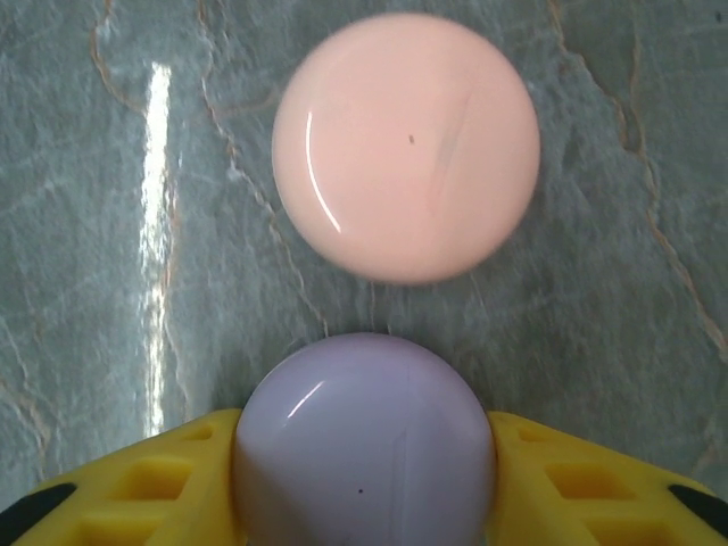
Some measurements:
The round pink case at 406,148 lies at roughly 0.08 m from the camera.
The round purple case at 364,415 lies at roughly 0.08 m from the camera.
The spot at pixel 127,456 lies at roughly 0.07 m from the camera.
The spot at pixel 278,423 lies at roughly 0.08 m from the camera.
The spot at pixel 612,49 lies at roughly 0.10 m from the camera.
The spot at pixel 188,454 lies at roughly 0.07 m from the camera.
Going straight from the round purple case at 364,415 to the spot at pixel 188,454 covers 0.03 m.
In the real scene, the spot at pixel 278,423 and the round pink case at 406,148 are separated by 0.05 m, point to point.
